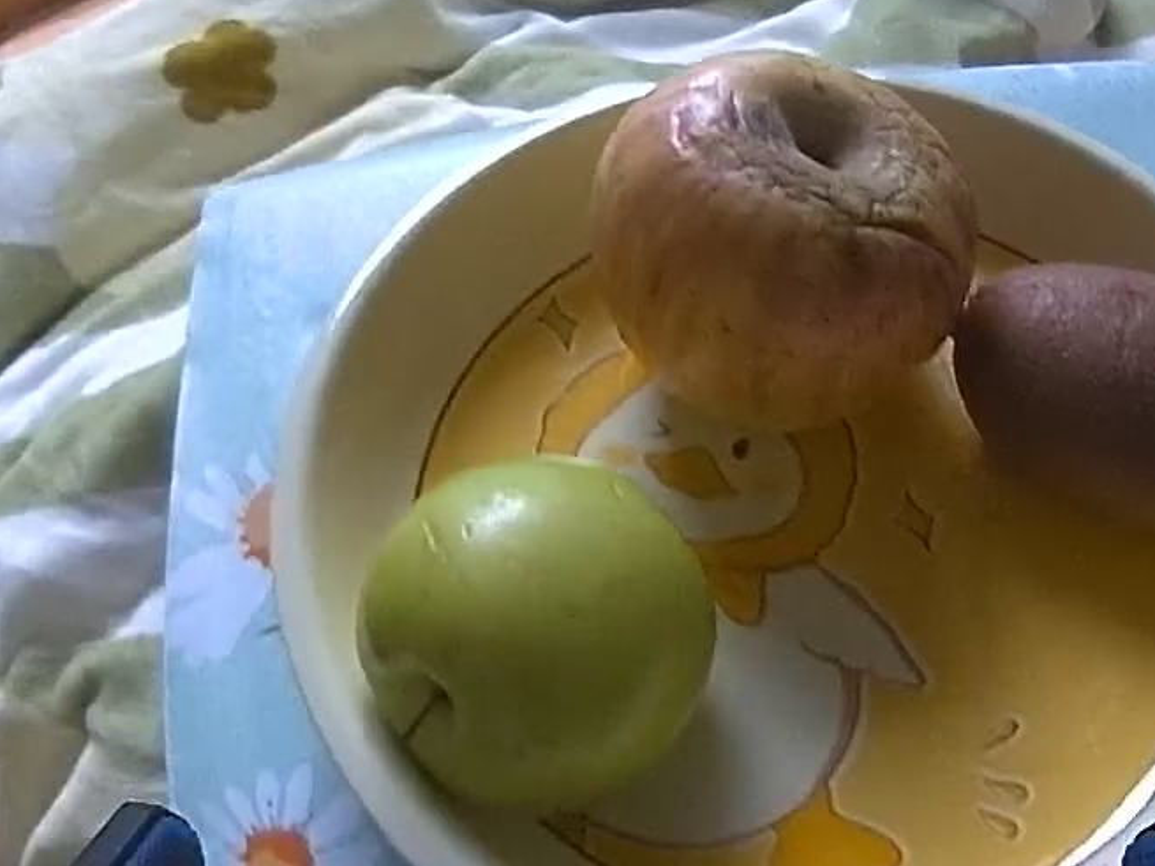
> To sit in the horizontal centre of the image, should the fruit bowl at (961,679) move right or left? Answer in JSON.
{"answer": "left"}
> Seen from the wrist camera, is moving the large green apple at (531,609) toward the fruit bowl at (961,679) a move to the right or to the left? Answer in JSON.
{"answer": "right"}
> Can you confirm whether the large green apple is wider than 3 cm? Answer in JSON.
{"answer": true}
